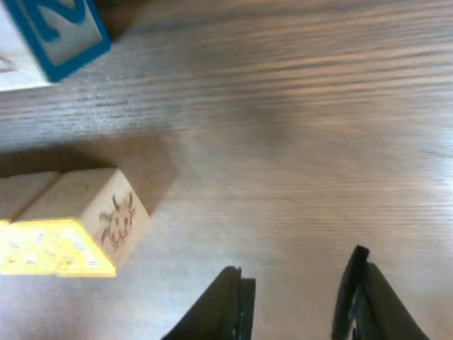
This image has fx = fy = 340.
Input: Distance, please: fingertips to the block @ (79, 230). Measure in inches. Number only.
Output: 3.0
